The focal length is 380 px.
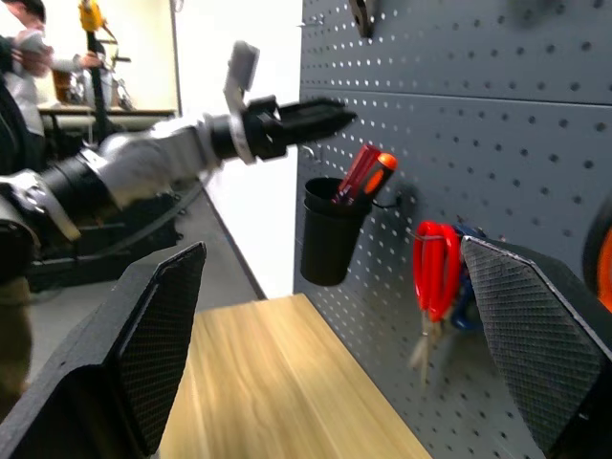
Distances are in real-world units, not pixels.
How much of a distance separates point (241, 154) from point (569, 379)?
0.346 metres

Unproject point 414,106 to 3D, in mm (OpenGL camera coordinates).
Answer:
(123, 130, -391)

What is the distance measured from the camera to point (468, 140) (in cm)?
33.2

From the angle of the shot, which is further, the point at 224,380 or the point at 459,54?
the point at 224,380

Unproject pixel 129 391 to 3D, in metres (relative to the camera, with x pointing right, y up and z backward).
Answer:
(-0.028, -0.027, -0.062)

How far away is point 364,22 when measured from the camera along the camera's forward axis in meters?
0.432

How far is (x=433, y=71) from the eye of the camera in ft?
1.178

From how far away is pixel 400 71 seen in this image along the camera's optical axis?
0.404 meters

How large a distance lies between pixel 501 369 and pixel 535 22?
0.923 ft

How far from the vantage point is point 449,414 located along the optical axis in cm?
40.6

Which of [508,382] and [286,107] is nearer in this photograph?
[508,382]

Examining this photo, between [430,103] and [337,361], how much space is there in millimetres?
391

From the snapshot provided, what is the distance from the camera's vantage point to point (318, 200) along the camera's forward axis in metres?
0.391

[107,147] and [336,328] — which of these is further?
[336,328]

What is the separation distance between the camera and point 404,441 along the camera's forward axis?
43.3cm

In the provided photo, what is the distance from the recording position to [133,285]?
2.86 inches

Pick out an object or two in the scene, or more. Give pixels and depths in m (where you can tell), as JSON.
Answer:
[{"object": "red-handled screwdriver", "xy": [358, 174], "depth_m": 0.383}, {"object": "person", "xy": [36, 63]}]

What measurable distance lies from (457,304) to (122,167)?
0.325 metres
